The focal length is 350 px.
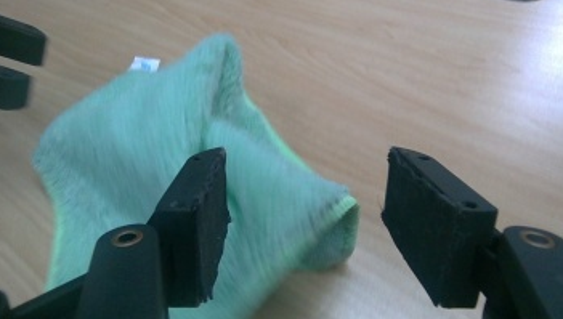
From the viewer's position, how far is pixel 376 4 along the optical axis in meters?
0.339

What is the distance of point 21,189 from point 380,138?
0.772 feet

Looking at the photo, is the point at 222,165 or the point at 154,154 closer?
the point at 222,165

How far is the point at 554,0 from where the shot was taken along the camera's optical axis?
321mm

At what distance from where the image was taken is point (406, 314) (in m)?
0.161

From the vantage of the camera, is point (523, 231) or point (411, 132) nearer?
point (523, 231)

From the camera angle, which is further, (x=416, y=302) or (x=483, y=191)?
(x=483, y=191)

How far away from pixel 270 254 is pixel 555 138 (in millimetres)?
198

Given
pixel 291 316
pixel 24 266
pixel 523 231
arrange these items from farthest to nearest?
pixel 24 266 > pixel 291 316 > pixel 523 231

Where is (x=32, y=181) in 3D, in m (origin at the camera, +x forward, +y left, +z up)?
(0.225, 0.163, -0.015)

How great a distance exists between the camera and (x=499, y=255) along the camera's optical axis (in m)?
0.067

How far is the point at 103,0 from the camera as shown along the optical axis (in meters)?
0.387

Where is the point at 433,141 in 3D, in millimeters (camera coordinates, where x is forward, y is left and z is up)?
(224, -98, 11)

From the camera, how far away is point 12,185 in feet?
0.737

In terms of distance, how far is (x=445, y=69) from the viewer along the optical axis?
10.55 inches

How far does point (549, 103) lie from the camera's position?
0.783 ft

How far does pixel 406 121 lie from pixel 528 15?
184mm

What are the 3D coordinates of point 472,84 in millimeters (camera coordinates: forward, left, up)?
(256, -140, 56)

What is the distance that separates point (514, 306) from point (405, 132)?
0.180 m

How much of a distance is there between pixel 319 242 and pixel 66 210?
153 mm

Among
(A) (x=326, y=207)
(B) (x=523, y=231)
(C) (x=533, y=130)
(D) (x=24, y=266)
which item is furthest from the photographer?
(C) (x=533, y=130)

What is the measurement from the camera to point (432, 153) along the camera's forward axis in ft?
0.718

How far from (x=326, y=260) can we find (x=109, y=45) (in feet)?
0.935
